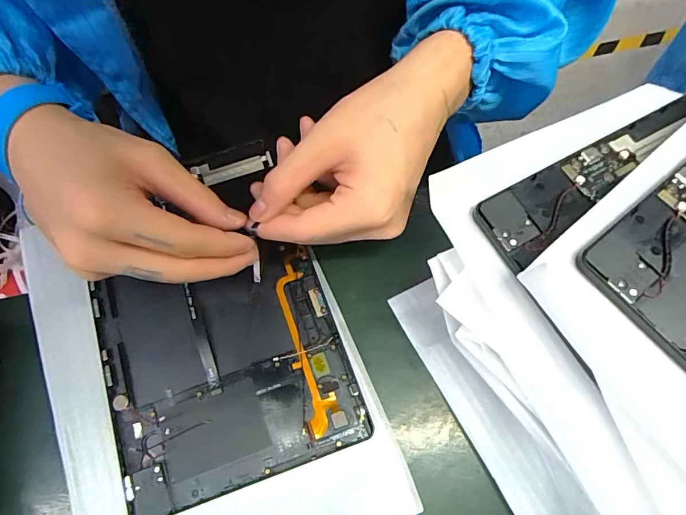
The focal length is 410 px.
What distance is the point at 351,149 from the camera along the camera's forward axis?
22.4cm

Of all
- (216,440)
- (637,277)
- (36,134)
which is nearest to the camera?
(637,277)

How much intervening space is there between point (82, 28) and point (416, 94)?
186mm

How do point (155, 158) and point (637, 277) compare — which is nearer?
point (637, 277)

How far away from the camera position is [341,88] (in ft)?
1.00

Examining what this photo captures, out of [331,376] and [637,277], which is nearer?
[637,277]

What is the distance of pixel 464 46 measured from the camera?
24.7 centimetres

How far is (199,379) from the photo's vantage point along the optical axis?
0.26 meters

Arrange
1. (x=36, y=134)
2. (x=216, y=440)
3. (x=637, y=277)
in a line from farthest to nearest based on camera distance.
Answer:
(x=216, y=440) > (x=36, y=134) > (x=637, y=277)

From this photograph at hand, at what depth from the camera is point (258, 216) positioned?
249mm

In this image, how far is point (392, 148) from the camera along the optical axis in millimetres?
228

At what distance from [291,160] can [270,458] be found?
180 mm

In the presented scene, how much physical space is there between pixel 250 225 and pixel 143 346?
11.4 cm

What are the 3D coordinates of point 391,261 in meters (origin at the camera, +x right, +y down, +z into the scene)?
(0.035, 0.004, 0.304)

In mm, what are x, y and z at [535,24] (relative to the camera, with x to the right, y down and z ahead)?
(107, -130, 245)

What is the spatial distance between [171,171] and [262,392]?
0.15 metres

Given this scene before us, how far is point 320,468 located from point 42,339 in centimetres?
20.7

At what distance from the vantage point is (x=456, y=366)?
0.27 metres

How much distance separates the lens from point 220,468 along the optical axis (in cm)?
24.4

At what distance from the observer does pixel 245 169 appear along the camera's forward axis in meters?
0.33

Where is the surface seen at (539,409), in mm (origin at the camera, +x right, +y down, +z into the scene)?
(96, 75, 205)

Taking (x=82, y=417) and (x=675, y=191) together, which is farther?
(x=82, y=417)
